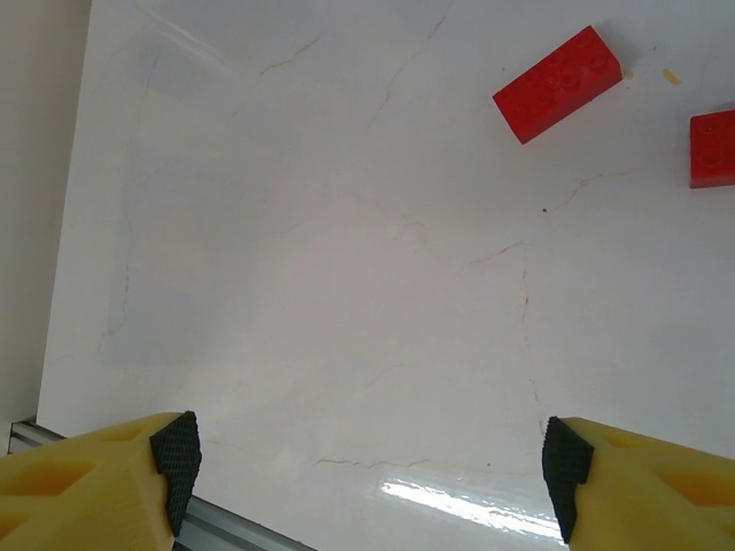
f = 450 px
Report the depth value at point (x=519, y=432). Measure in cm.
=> roughly 26.6 cm
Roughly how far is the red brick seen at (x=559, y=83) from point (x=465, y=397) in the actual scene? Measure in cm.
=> roughly 19.6 cm
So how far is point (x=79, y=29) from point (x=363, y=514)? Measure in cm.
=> roughly 85.8 cm
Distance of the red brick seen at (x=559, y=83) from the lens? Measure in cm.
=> roughly 25.7 cm
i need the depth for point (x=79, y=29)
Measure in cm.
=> roughly 74.0 cm
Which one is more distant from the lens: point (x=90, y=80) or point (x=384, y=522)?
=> point (x=90, y=80)
